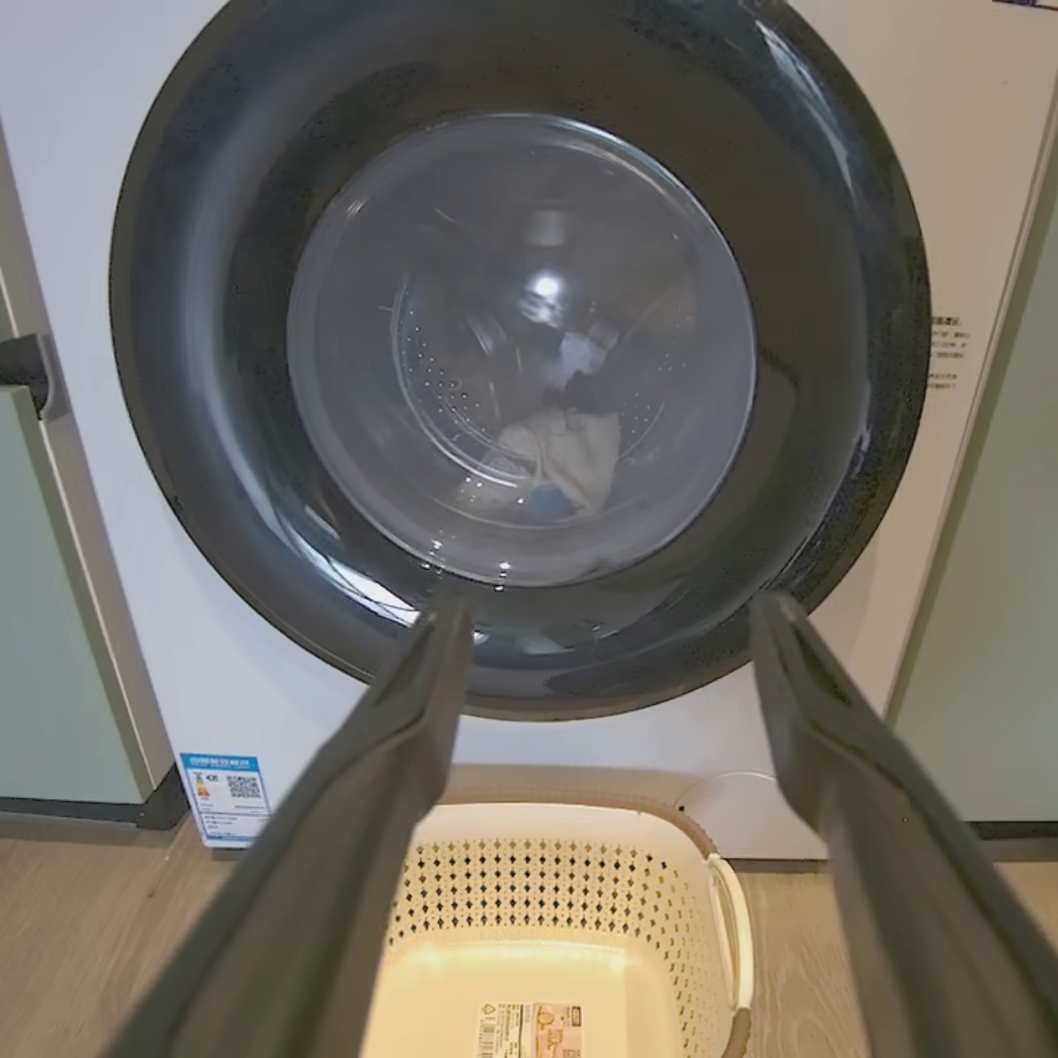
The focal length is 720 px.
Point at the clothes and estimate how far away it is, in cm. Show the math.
Location: (559, 450)
Edges: (490, 460), (613, 473)
Apparent size = sqrt((613 - 490)^2 + (473 - 460)^2) = 124 px
Physical size: about 8.7 cm
Depth = focal length * physical size / apparent size = 720 * 8.7 / 124 = 50.5 cm
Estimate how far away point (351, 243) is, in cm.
43.3
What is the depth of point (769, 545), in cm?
46.9
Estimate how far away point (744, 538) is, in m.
0.472
